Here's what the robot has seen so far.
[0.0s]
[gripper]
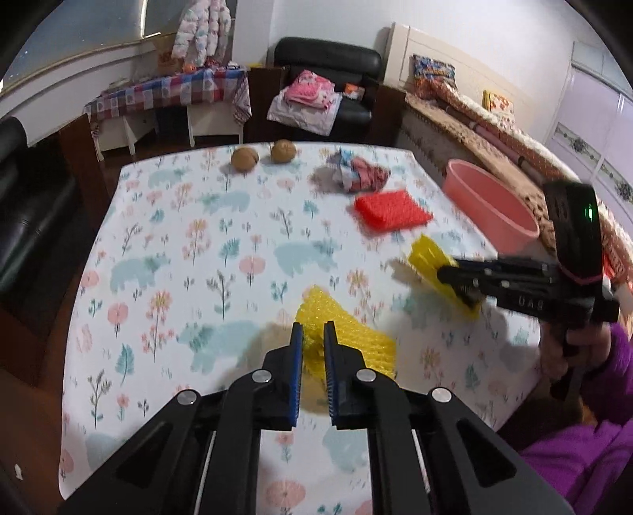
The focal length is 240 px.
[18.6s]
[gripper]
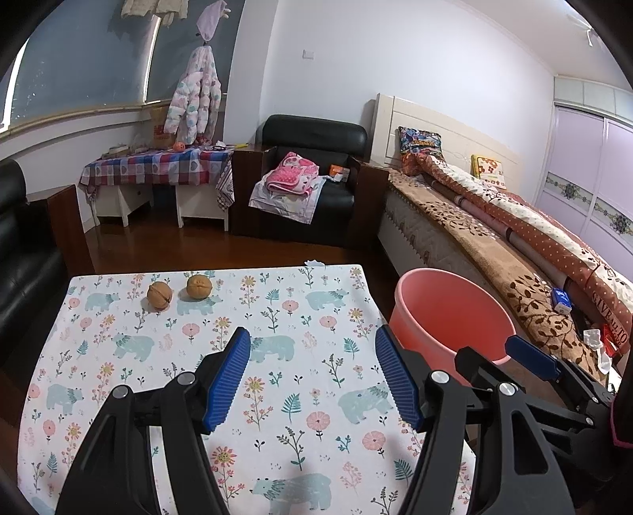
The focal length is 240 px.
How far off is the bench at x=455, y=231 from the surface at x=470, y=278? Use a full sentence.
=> The Euclidean distance from the surface at x=470, y=278 to the bench at x=455, y=231 measures 19.1 cm.
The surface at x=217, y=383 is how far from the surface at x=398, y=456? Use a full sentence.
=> Measured point to point, the surface at x=398, y=456 and the surface at x=217, y=383 are 20.5 cm apart.
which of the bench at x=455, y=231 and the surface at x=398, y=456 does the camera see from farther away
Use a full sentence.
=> Between the bench at x=455, y=231 and the surface at x=398, y=456, the one lying at greater depth is the bench at x=455, y=231.
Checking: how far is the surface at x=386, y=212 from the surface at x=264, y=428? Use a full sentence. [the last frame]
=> The segment joining the surface at x=386, y=212 and the surface at x=264, y=428 has a length of 139.3 cm.
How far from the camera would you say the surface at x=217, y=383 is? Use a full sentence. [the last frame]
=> The distance between the lens and the surface at x=217, y=383 is 7.3 cm.
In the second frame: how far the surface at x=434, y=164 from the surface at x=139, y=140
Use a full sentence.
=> Between the surface at x=434, y=164 and the surface at x=139, y=140, the distance is 242.9 cm.
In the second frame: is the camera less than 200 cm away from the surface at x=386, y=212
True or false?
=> true
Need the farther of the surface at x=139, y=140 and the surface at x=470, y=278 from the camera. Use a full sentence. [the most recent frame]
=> Ranking the surface at x=139, y=140 and the surface at x=470, y=278 by depth, the farther comes out as the surface at x=139, y=140.
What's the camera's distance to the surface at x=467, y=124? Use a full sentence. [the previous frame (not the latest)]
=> The estimated depth of the surface at x=467, y=124 from the camera is 97.0 cm.
